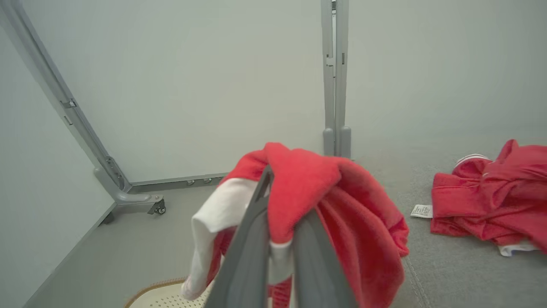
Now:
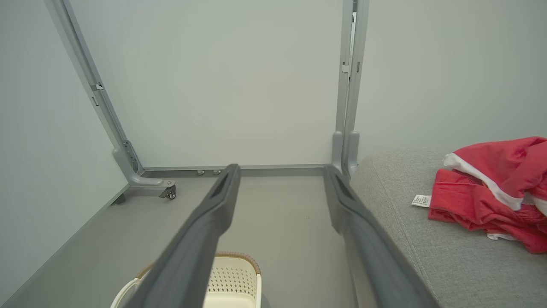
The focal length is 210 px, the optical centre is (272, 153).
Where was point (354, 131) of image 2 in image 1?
[344, 126]
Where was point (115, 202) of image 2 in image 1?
[103, 223]
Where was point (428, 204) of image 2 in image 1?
[430, 215]
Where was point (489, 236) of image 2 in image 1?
[501, 251]
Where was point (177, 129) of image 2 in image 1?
[159, 141]
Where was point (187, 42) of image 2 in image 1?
[158, 48]
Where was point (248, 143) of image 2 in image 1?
[236, 148]
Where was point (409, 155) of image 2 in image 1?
[403, 154]
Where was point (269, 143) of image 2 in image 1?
[257, 147]
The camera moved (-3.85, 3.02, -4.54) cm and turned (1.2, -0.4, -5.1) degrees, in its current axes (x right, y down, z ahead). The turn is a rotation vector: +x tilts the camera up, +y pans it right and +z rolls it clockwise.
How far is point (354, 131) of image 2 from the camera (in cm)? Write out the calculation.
Same point in image 1: (344, 126)
Lens distortion: small
Without the rotation = (344, 126) rotated by (-1.2, 0.4, 5.1) degrees = (347, 137)
Shift in x = 347 − 354 = -7 px, too small to triangulate
Depth ≈ 84.3 cm
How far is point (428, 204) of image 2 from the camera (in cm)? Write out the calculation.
Same point in image 1: (430, 215)
Lens distortion: small
Without the rotation = (430, 215) rotated by (-1.2, 0.4, 5.1) degrees = (427, 234)
Shift in y = 234 − 204 = 30 px
Pixels from centre = 234 − 153 = 81 px
Depth = (focal length × move down − pixels from centre × move ahead) / shift = (210 × 3.02 − 81 × (-4.54)) / 30 = (634.2 − (-367.74)) / 30 = 1001.94 / 30 = 33.4 cm
